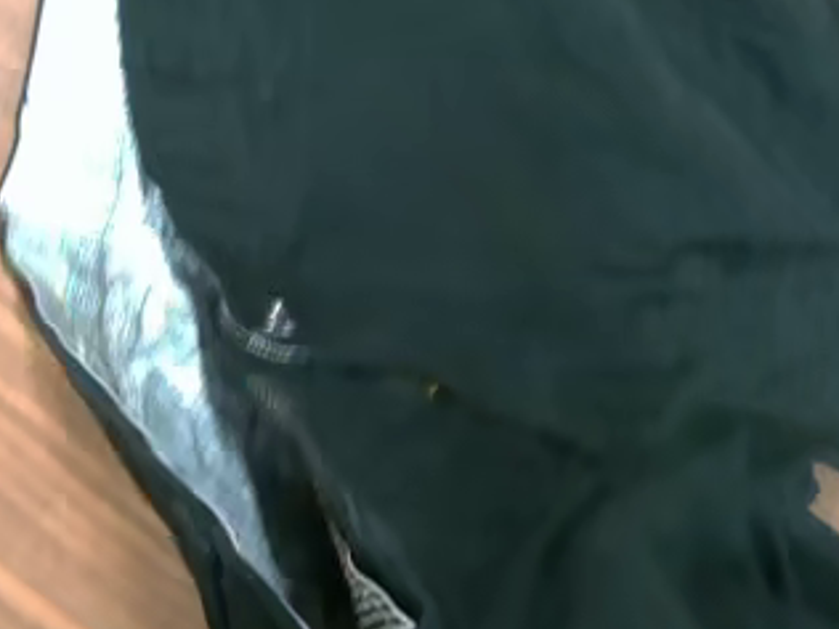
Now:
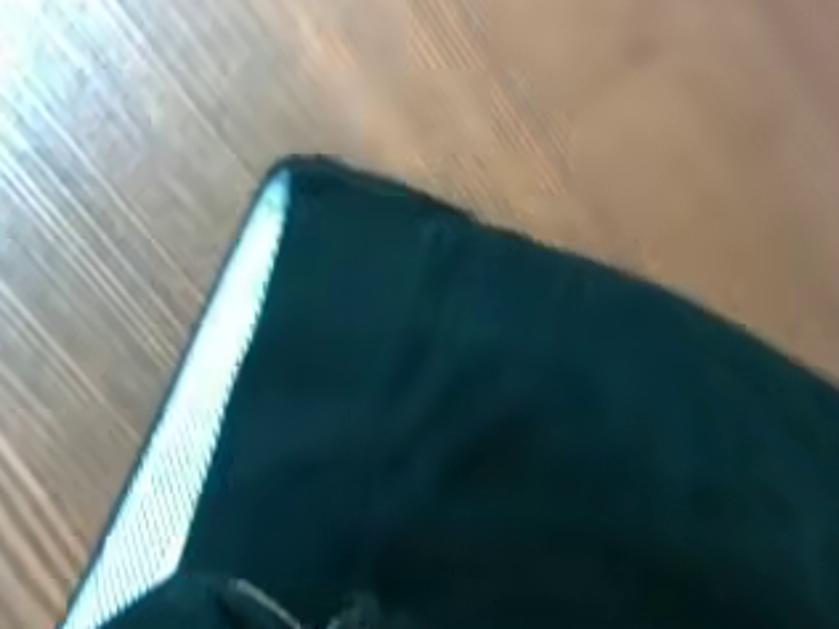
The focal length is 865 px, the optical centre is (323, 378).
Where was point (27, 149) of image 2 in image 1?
out of view
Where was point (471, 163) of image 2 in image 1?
out of view
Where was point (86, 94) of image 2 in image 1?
out of view
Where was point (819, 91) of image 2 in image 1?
out of view
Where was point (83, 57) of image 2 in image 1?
out of view
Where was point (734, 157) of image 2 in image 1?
out of view
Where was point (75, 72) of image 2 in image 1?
out of view
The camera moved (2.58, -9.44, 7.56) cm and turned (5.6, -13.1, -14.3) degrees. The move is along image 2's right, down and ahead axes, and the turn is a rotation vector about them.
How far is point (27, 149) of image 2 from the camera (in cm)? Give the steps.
In image 1: out of view, so can't triangulate
Estimated depth ≈ 22.1 cm
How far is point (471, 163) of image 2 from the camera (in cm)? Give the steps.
In image 1: out of view, so can't triangulate
Estimated depth ≈ 25.0 cm
